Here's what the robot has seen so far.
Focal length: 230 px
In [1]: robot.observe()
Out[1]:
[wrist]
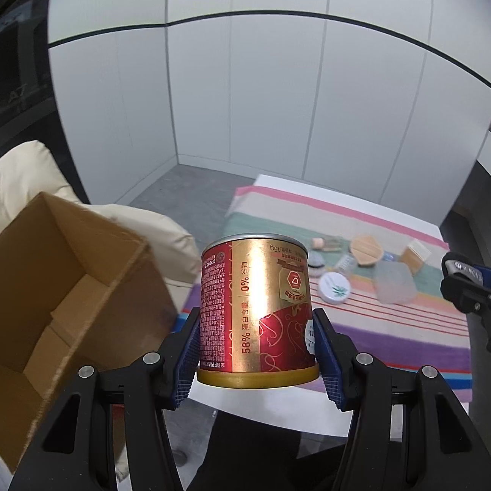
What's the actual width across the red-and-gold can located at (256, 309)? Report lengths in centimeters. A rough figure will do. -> Approx. 5 cm
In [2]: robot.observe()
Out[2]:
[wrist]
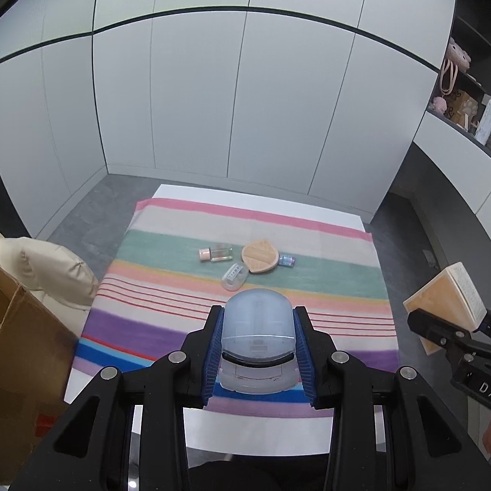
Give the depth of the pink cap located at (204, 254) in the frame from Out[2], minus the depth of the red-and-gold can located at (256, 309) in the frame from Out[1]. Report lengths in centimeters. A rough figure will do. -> 32 cm
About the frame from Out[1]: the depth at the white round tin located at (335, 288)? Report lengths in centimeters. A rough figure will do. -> Approx. 36 cm
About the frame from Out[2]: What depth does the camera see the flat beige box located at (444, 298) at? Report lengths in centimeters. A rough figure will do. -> Approx. 12 cm
